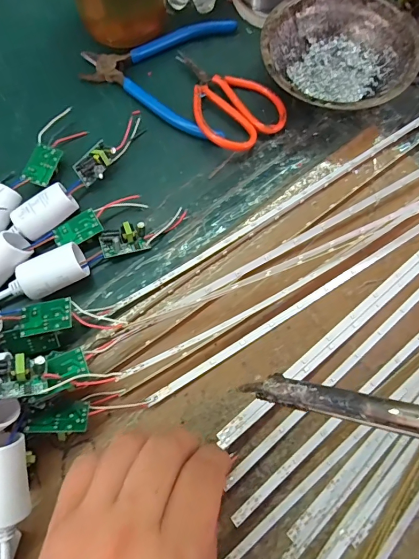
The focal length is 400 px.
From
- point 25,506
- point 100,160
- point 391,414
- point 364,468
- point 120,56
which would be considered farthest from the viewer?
point 120,56

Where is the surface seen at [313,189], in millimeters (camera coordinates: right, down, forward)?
(84, -72, 322)

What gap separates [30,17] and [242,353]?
0.381m

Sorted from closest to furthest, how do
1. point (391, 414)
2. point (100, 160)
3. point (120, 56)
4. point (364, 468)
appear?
point (391, 414)
point (364, 468)
point (100, 160)
point (120, 56)

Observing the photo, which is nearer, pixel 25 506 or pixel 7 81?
pixel 25 506

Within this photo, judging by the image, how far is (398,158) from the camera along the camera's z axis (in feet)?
1.099

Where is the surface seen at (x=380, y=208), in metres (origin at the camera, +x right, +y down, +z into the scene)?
(0.138, -0.057, 0.325)

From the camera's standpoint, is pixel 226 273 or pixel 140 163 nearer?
pixel 226 273

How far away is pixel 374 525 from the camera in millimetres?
250

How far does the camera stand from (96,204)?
1.063ft

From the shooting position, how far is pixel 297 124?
1.149 feet

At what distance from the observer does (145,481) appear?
0.184 m

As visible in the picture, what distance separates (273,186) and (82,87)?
19.3 cm

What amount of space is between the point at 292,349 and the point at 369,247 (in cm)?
10.3

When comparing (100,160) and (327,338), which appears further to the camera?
(100,160)

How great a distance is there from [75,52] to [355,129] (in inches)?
10.34

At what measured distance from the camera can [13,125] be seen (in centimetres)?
34.8

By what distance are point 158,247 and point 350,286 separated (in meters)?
0.149

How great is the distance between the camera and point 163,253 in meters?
0.313

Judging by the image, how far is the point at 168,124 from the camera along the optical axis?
34.8 cm

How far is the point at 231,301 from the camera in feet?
0.972

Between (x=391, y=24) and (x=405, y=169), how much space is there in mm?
128

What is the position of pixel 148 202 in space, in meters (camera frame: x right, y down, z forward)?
(-0.049, -0.062, 0.324)
